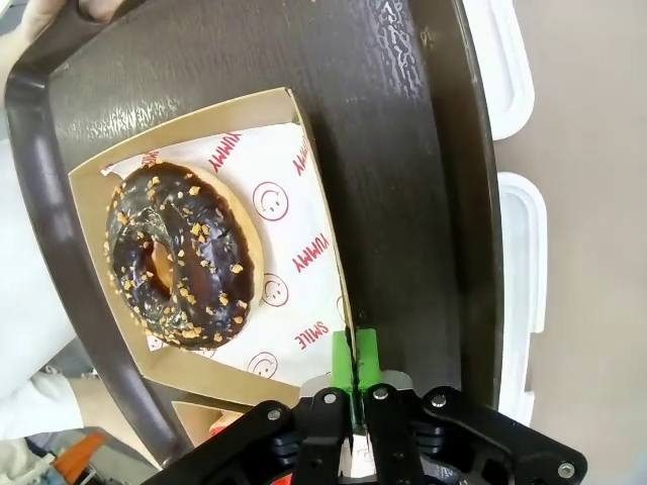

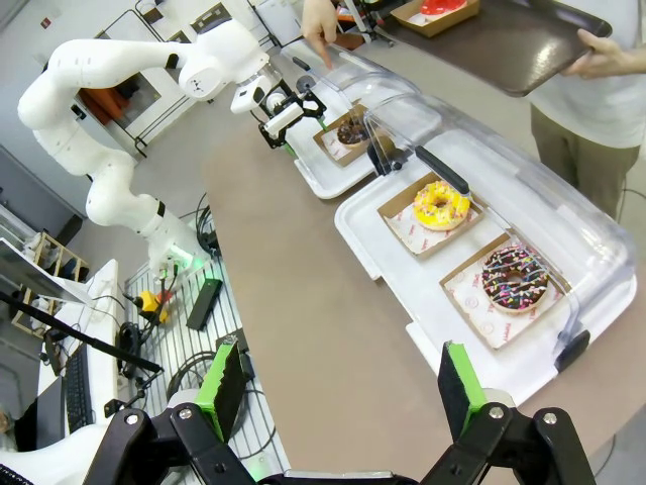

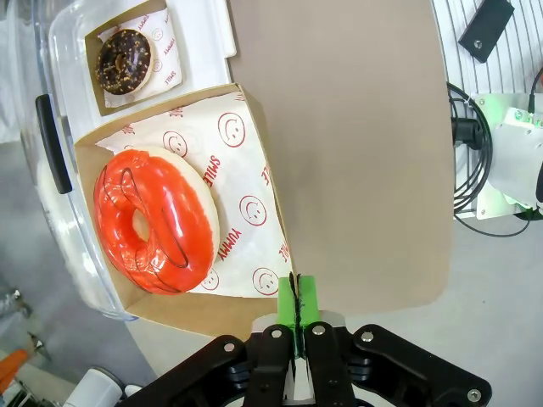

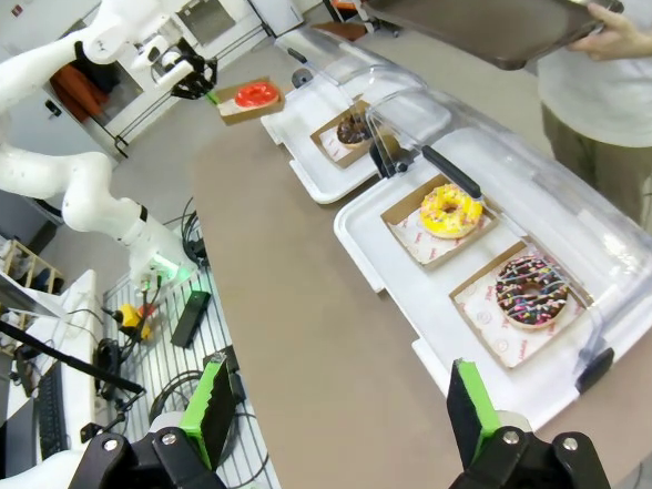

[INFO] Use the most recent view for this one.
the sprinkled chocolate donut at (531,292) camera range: 43.7 cm
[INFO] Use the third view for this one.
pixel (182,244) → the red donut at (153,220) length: 2.0 cm
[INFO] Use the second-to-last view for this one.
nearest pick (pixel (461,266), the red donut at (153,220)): the red donut at (153,220)
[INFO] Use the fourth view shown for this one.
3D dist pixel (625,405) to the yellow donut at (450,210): 36.7 cm
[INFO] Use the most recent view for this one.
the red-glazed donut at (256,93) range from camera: 81.8 cm
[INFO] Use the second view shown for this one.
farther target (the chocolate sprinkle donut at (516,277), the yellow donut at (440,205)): the yellow donut
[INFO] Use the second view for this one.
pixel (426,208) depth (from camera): 57.3 cm
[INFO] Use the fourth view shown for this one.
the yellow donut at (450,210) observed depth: 57.7 cm
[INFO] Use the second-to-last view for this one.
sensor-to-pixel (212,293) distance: 20.5 cm
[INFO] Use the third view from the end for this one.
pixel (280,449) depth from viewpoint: 64.6 cm
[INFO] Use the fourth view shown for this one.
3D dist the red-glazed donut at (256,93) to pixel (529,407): 76.6 cm
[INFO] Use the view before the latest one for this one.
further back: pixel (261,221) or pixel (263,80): pixel (263,80)
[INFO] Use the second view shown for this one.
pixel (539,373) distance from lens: 37.7 cm
